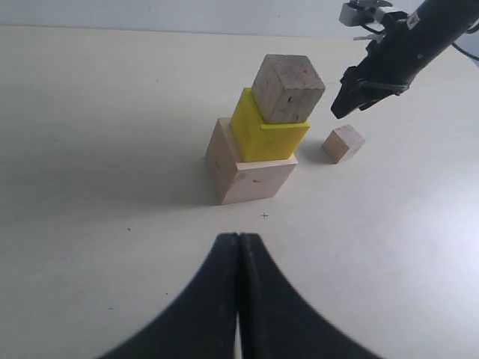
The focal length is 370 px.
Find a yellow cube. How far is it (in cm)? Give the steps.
Pixel: (262, 141)
Edges: (233, 116), (293, 152)
Span in the image = sqrt((293 - 233)^2 + (152 - 116)^2) = 70 px
Actual span: about 8.1 cm
Distance from the camera = focal length * actual span / span in the image = 370 * 8.1 / 70 = 42.8 cm
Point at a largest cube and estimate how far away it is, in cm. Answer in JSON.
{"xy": [240, 181], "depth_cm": 42.9}
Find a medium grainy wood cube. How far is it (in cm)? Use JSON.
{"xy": [288, 86], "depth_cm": 34.5}
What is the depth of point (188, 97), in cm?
56.9
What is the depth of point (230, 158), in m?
0.423
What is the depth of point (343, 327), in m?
0.415
